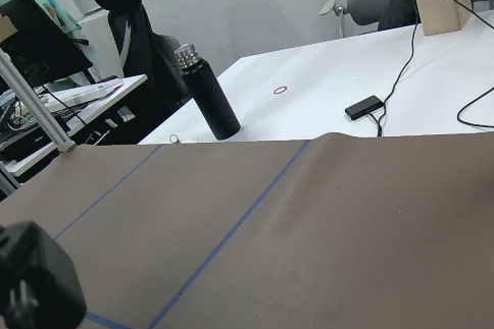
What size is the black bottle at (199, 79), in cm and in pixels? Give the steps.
Actual size ≈ 22.8 cm
Edge pixels: (183, 46), (229, 136)
Size in pixels = √((229 - 183)² + (136 - 46)²) = 101 px
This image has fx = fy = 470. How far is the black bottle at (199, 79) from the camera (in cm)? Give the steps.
Depth = focal length · actual size / size in pixels = 470 · 22.8 / 101 = 106.1 cm
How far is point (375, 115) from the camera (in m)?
0.972
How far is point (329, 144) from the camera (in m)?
0.729
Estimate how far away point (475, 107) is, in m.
0.854
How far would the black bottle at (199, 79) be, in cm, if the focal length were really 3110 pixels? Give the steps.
Depth = focal length · actual size / size in pixels = 3110 · 22.8 / 101 = 702.1 cm
